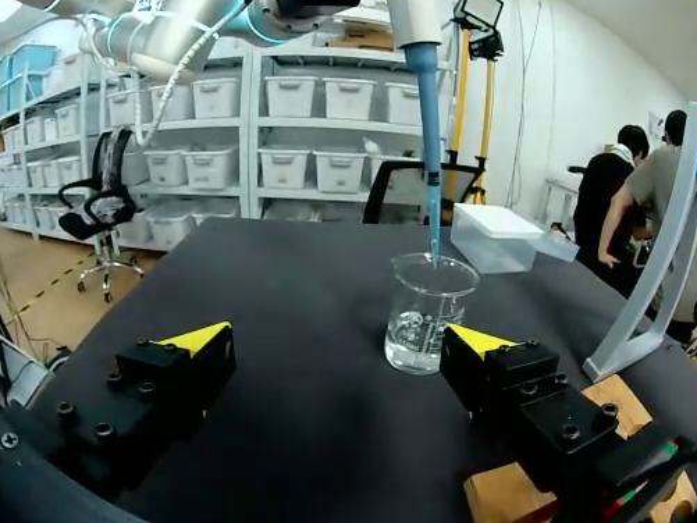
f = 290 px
- pixel (235, 2) distance from viewpoint: 0.24m
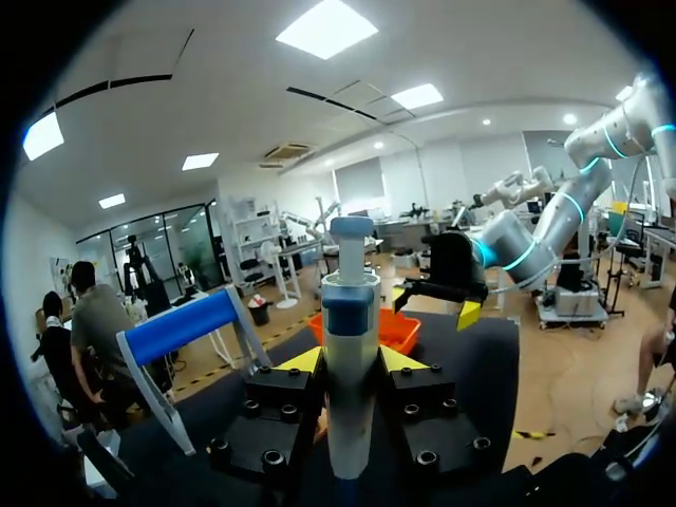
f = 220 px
- the pipette at (349, 317) distance from viewpoint: 0.09m
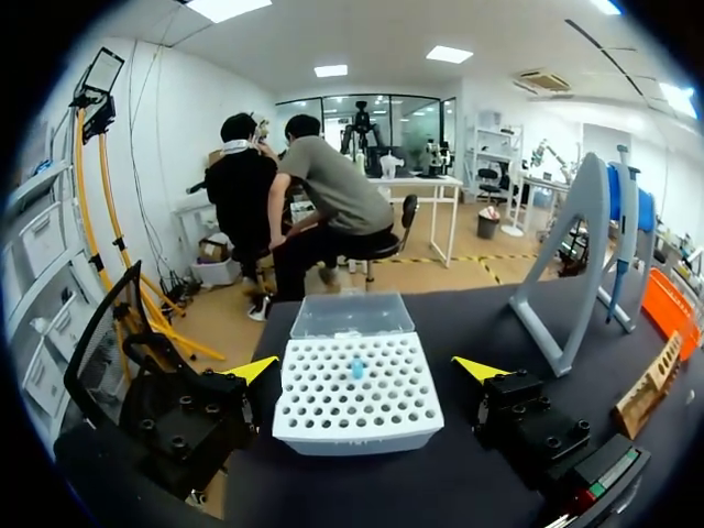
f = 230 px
- the white perforated tip box at (358, 407) distance from viewpoint: 0.16m
